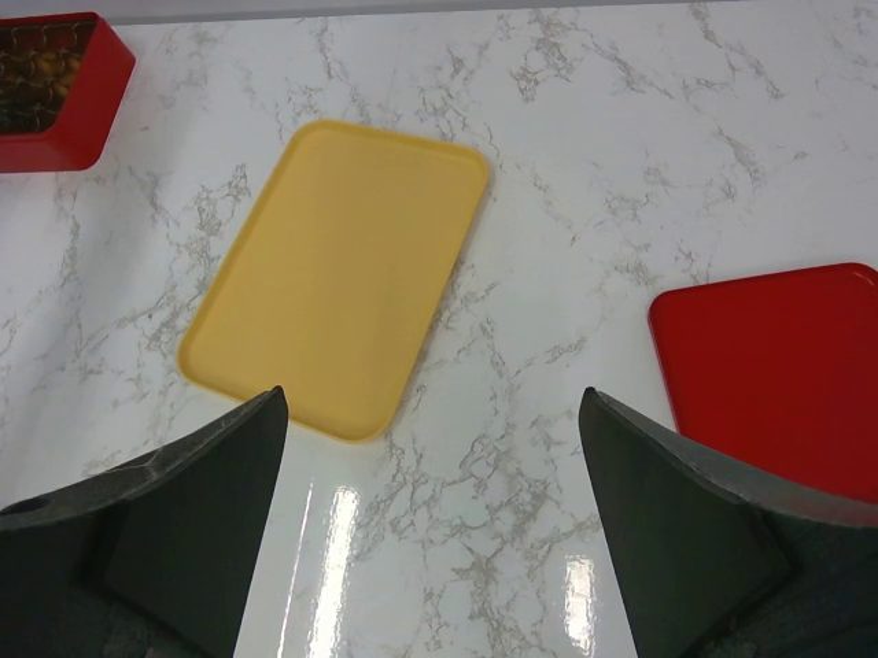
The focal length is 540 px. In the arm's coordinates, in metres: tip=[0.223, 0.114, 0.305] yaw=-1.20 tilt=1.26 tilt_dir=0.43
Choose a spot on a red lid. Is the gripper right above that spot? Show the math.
Red lid: pixel (770, 357)
Spot straight below the gripper: (496, 497)
Gap right in the image ≈ 0.221 m
Gap up in the image ≈ 0.101 m
Image right, in the arm's axes = (cos(yaw), sin(yaw)) = (cos(-1.20), sin(-1.20)) = (0.362, -0.932)
Image up, in the arm's axes = (-sin(yaw), cos(yaw)) = (0.932, 0.362)
Move = gap right × image right + gap up × image up = 0.221 × (0.362, -0.932) + 0.101 × (0.932, 0.362) = (0.174, -0.169) m
Target = tip + move = (0.223, 0.114) + (0.174, -0.169) = (0.397, -0.055) m
Length of the move = √(0.174² + (-0.169)²) = 0.243 m
Lined up (within 0.02 m)? 0.243 ≥ 0.02, so no
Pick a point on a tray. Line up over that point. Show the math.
Tray: pixel (318, 307)
Spot straight below the gripper: (496, 497)
Gap right in the image ≈ -0.157 m
Gap up in the image ≈ 0.173 m
Image right, in the arm's axes = (cos(yaw), sin(yaw)) = (cos(-1.20), sin(-1.20)) = (0.362, -0.932)
Image up, in the arm's axes = (-sin(yaw), cos(yaw)) = (0.932, 0.362)
Move = gap right × image right + gap up × image up = -0.157 × (0.362, -0.932) + 0.173 × (0.932, 0.362) = (0.104, 0.209) m
Target = tip + move = (0.223, 0.114) + (0.104, 0.209) = (0.327, 0.323) m
Length of the move = √(0.104² + 0.209²) = 0.233 m
Lined up before moving (within 0.02 m)? 0.233 ≥ 0.02, so no
